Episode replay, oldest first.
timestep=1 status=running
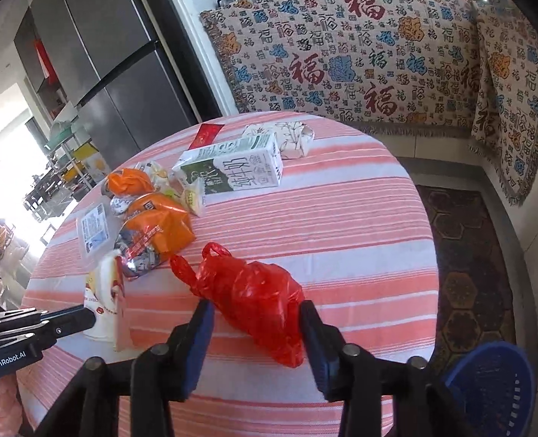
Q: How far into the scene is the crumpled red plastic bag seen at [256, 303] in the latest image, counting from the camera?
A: 4.0 in.
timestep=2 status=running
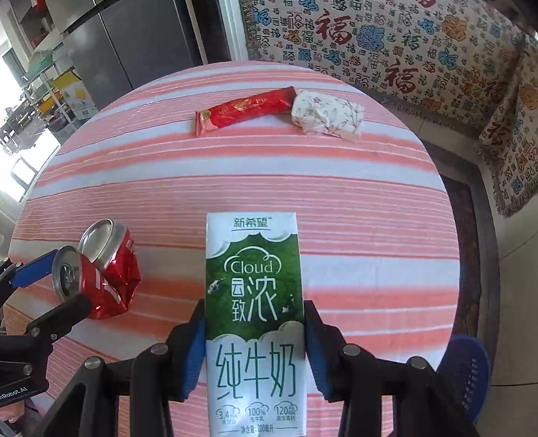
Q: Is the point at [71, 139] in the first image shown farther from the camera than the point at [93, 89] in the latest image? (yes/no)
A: Yes.
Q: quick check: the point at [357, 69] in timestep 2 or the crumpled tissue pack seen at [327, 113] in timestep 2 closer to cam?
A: The crumpled tissue pack seen at [327, 113] in timestep 2.
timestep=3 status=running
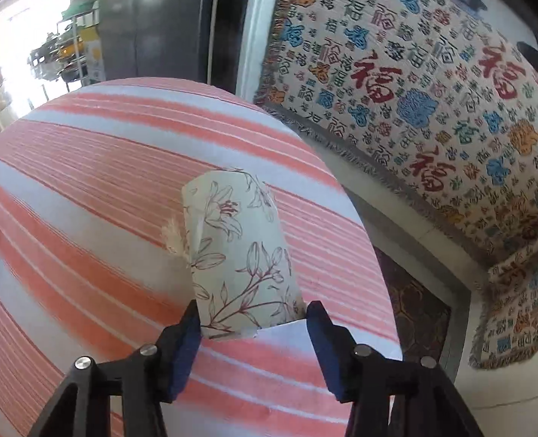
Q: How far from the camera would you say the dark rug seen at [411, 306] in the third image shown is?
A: 24.0 in.
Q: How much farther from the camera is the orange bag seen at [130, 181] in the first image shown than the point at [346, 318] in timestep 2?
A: 2.6 in.
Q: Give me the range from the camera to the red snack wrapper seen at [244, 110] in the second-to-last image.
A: 9.2 in.
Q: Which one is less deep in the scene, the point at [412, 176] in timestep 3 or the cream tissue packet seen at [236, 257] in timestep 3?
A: The cream tissue packet seen at [236, 257] in timestep 3.
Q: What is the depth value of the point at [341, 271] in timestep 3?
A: 6.6 in.
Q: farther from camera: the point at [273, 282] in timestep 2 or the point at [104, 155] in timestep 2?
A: The point at [104, 155] in timestep 2.
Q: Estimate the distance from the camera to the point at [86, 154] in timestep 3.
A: 7.1 in.
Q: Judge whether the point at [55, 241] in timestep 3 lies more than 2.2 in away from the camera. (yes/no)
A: Yes.
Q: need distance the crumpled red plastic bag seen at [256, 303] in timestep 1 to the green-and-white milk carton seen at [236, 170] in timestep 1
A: 5.8 in.
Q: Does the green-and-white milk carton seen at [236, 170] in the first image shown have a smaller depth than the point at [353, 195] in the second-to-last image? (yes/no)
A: No.
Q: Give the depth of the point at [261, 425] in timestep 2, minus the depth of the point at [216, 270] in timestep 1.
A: -1.9 in.
